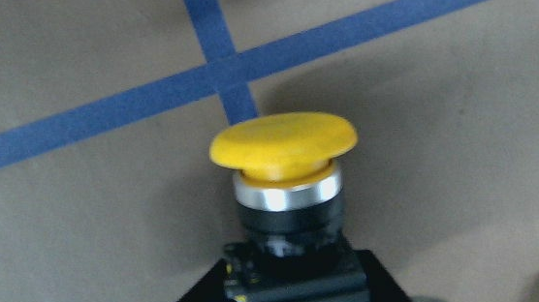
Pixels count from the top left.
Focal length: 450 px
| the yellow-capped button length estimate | 4 centimeters |
